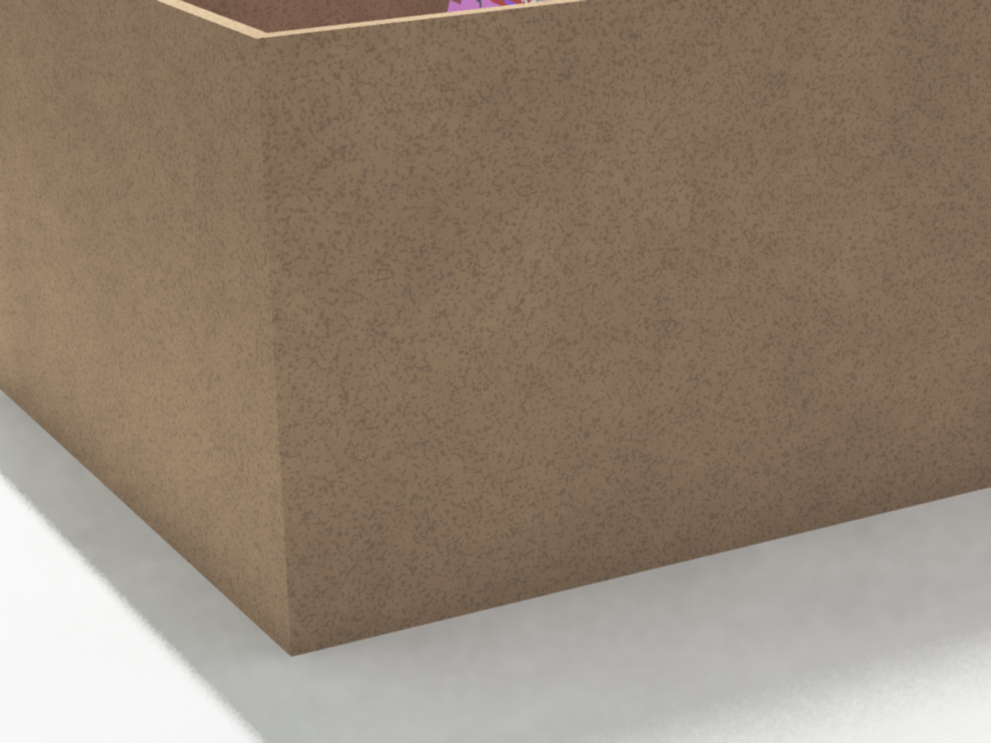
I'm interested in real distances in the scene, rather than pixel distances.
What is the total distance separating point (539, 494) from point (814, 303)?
0.133 meters

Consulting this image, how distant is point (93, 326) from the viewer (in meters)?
0.977

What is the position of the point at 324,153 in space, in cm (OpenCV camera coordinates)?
(-5.7, -7.3, 79.0)

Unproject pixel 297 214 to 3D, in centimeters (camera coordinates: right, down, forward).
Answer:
(-6.6, -5.3, 79.1)

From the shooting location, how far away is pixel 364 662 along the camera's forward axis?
0.831 meters

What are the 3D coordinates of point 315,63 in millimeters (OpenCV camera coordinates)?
(-59, -101, 779)

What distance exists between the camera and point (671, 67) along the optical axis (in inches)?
33.30

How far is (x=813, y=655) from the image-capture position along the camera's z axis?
2.713 ft

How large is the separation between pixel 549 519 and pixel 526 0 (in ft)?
0.809

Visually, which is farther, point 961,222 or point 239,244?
point 961,222

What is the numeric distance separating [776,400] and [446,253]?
16.1 cm

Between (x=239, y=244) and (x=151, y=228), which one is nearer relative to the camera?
(x=239, y=244)

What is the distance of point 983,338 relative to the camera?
951 mm

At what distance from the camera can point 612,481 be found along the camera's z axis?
0.882m

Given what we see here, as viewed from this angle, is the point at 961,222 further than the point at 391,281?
Yes

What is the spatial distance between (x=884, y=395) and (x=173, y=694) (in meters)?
0.308

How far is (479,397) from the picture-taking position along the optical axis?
33.25 inches

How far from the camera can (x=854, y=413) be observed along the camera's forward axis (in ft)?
3.049

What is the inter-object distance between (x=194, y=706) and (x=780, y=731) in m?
0.197

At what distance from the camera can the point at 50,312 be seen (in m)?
1.029

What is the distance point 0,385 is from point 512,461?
0.360 metres
